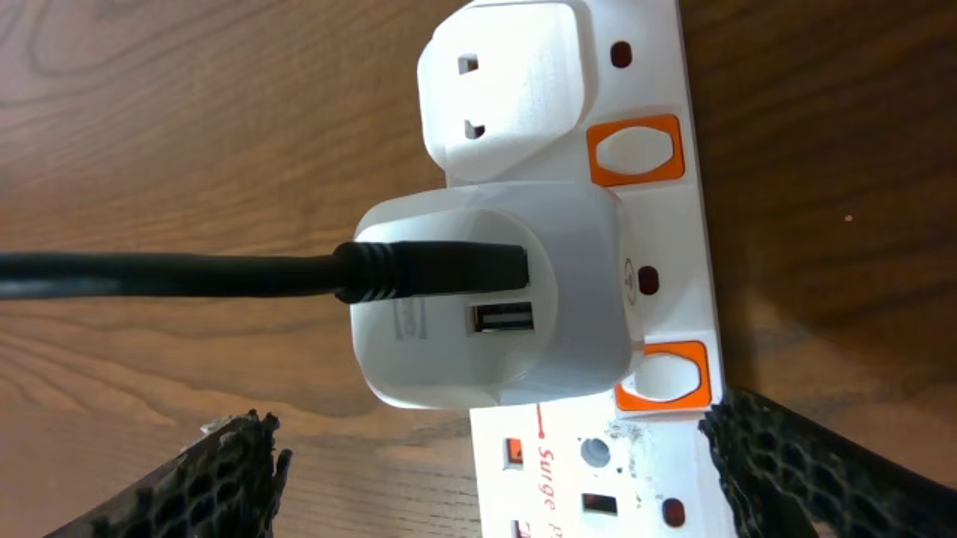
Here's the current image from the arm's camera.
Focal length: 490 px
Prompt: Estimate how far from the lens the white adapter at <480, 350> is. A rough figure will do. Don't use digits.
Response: ten centimetres

